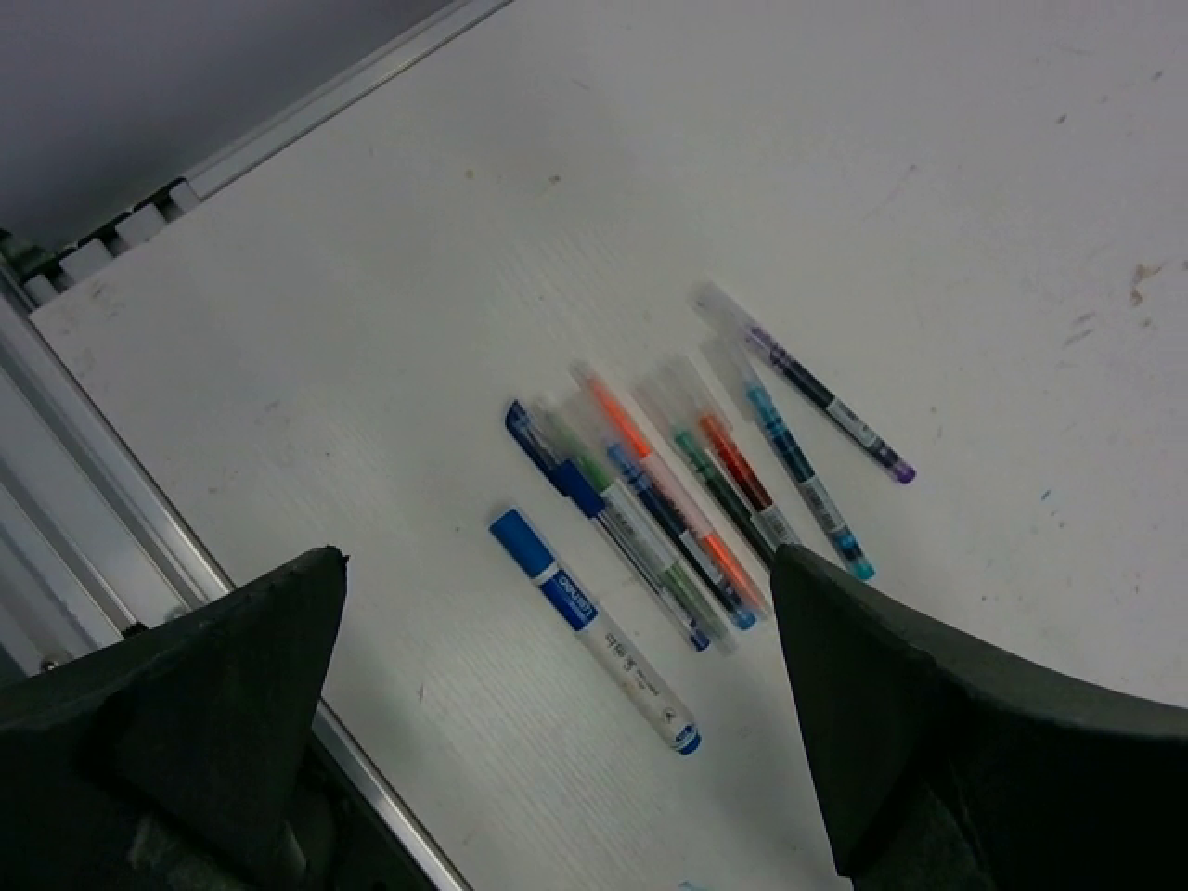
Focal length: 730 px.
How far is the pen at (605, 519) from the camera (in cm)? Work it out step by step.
Physical size ~ 14.8 cm
Edge pixels: (509, 407), (709, 639)
Size in pixels = sqrt((709 - 509)**2 + (639 - 407)**2) = 306 px
Distance from the camera = focal length * physical size / size in pixels = 730 * 14.8 / 306 = 35.3 cm
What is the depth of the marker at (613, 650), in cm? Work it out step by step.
Physical size ~ 14.6 cm
Edge pixels: (501, 515), (694, 748)
Size in pixels = sqrt((694 - 501)**2 + (748 - 515)**2) = 303 px
Distance from the camera = focal length * physical size / size in pixels = 730 * 14.6 / 303 = 35.2 cm
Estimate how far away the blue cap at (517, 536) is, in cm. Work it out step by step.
Physical size ~ 3.2 cm
Edge pixels: (500, 516), (544, 569)
Size in pixels = sqrt((544 - 500)**2 + (569 - 516)**2) = 69 px
Distance from the camera = focal length * physical size / size in pixels = 730 * 3.2 / 69 = 33.9 cm
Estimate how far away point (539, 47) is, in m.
0.35
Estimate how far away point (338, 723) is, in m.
0.34
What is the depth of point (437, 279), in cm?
34.0
